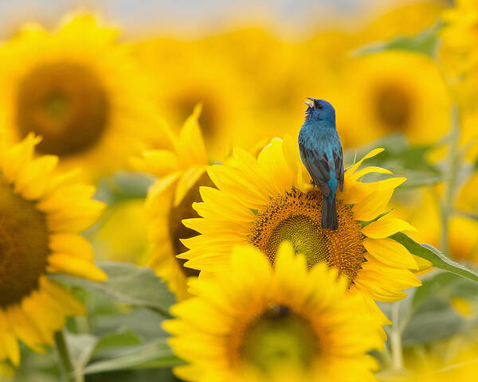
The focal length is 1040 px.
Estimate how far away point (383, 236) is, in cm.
96.1
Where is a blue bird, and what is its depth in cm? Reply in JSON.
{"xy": [323, 156], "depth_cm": 92.7}
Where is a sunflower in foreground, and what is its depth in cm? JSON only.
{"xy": [295, 220], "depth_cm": 99.6}
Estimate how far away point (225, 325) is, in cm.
87.8
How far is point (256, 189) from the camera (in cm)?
99.8
